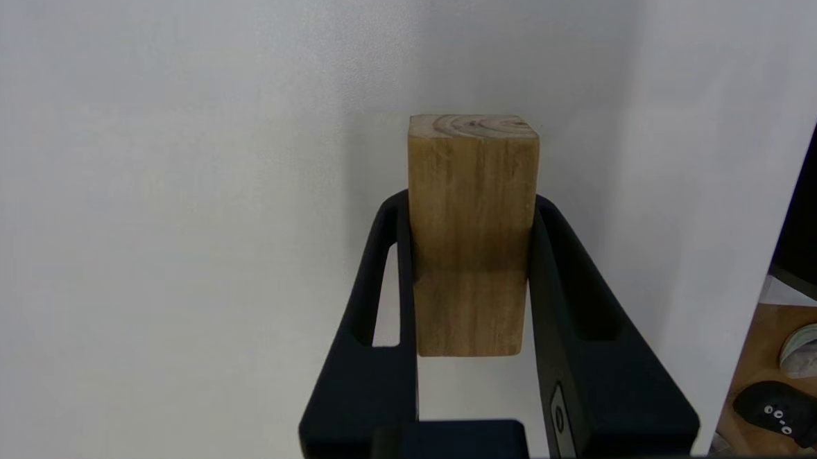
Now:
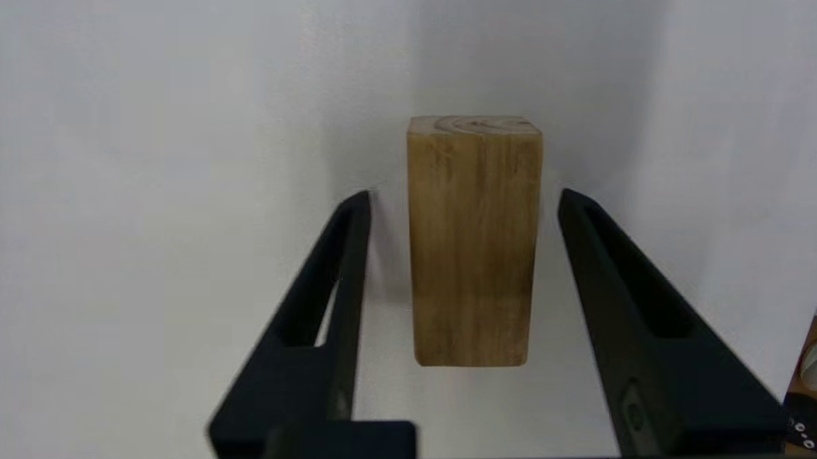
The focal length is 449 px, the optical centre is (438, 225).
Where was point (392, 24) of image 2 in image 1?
[397, 24]
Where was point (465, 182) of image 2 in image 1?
moved
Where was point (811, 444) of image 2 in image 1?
[789, 430]
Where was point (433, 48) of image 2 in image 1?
[436, 47]
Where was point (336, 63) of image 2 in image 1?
[343, 60]
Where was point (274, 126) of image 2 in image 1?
[282, 120]
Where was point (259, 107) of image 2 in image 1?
[268, 102]
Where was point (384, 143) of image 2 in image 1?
[388, 138]
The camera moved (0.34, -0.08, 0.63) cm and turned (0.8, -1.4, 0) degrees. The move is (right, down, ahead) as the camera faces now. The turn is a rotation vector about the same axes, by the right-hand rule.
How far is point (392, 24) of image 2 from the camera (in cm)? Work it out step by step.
In image 1: (397, 24)
Lens distortion: small
With the camera's turn undone = (397, 24) rotated by (-0.8, 1.4, 0) degrees = (408, 32)
Shift in x = 408 − 392 = 16 px
Pixels from centre = 408 − 438 = -30 px
Depth = (focal length × move right − pixels from centre × move ahead) / shift = (449 × 0.34 − (-30) × 0.63) / 16 = (152.66 − (-18.9)) / 16 = 171.56 / 16 = 10.7 cm
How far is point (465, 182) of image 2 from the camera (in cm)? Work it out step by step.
In image 1: it moved, so can't triangulate
Depth by eye ≈ 10.6 cm
